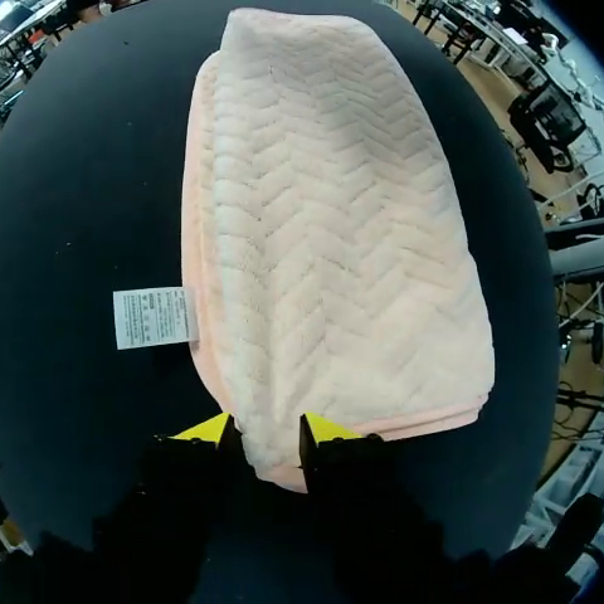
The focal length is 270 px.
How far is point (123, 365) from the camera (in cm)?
13.9
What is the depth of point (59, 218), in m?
0.142
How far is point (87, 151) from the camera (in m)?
0.146
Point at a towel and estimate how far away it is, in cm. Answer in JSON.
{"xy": [335, 227], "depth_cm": 12.9}
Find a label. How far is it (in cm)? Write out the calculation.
Pixel: (154, 318)
Edge pixels: (152, 288), (157, 345)
Size in pixels = sqrt((157 - 152)**2 + (345 - 288)**2) = 57 px
Real size ~ 2.9 cm
Distance from the camera = focal length * real size / size in pixels = 270 * 2.9 / 57 = 13.7 cm
